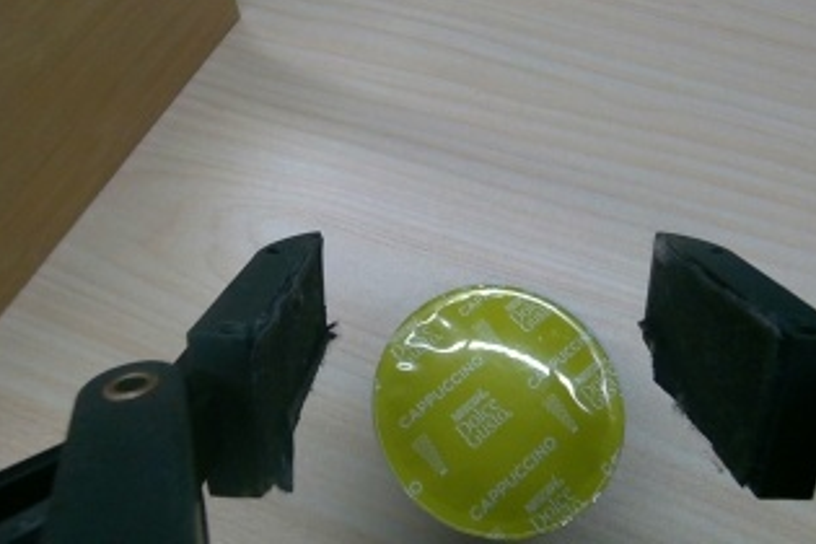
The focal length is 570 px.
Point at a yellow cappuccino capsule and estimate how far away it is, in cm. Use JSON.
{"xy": [496, 392], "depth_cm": 11.7}
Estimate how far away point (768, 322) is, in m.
0.066
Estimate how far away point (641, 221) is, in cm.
18.5
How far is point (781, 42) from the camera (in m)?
0.235
